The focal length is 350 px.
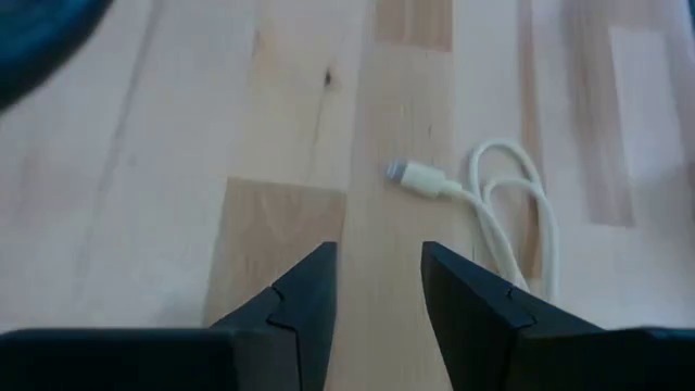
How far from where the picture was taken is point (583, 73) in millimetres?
177

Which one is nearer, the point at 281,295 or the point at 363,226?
the point at 281,295

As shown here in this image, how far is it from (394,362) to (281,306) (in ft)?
0.262

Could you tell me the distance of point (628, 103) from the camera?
0.580 feet

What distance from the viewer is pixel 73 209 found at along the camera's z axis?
0.126 metres

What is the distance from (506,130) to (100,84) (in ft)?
0.570

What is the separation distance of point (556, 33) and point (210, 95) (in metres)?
0.175

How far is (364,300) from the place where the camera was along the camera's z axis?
13.3 cm

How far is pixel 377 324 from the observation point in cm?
13.1

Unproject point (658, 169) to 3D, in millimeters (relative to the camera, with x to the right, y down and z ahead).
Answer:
(150, -14, 169)

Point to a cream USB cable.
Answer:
(428, 180)

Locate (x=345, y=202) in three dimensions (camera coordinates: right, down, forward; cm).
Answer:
(-0.2, 0.1, 14.1)

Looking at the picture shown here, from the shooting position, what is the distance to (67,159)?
0.425ft

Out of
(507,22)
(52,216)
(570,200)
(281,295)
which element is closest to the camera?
(281,295)

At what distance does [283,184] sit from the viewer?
139 millimetres

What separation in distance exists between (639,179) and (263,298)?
0.185m

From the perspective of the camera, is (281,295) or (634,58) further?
(634,58)

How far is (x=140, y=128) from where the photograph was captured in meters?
0.136
